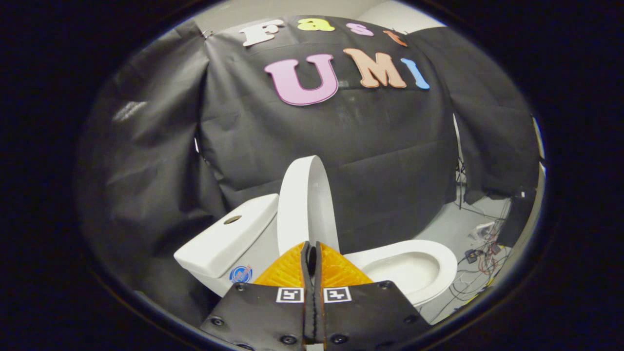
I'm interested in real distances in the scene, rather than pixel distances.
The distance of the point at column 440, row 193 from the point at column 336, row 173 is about 72.7 centimetres.
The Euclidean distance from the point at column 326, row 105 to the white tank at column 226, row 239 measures 61.4 centimetres.
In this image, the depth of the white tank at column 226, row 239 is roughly 20.0 centimetres.
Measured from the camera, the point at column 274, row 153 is 59.1 centimetres away.
